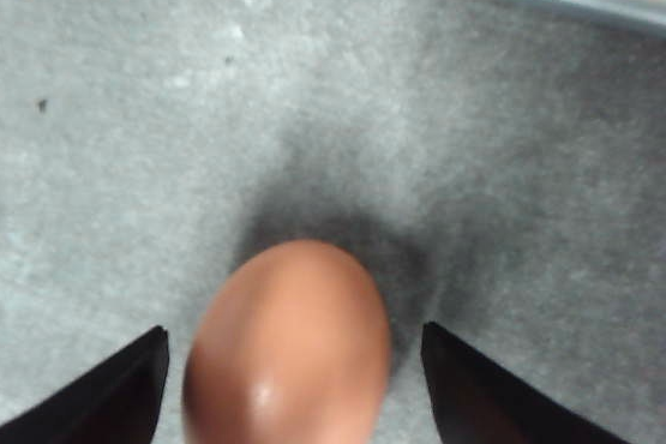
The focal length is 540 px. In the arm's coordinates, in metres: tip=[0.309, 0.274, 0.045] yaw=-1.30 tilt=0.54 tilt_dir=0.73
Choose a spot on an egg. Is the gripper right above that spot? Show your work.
Egg: pixel (287, 370)
Where the gripper would land: (297, 342)
Gap right in the image: about 0.004 m
Gap up in the image: about -0.002 m
Image right, in the arm's axes = (cos(yaw), sin(yaw)) = (cos(-1.30), sin(-1.30)) = (0.267, -0.964)
Image up, in the arm's axes = (-sin(yaw), cos(yaw)) = (0.964, 0.267)
Move = gap right * image right + gap up * image up = 0.004 * (0.267, -0.964) + (-0.002) * (0.964, 0.267) = (-0.001, -0.004) m
New position = tip + move = (0.309, 0.274) + (-0.001, -0.004) = (0.308, 0.270) m
Length of the move = sqrt((-0.001)^2 + (-0.004)^2) = 0.004 m
Lined up (within 0.02 m)? 0.004 < 0.02, so yes
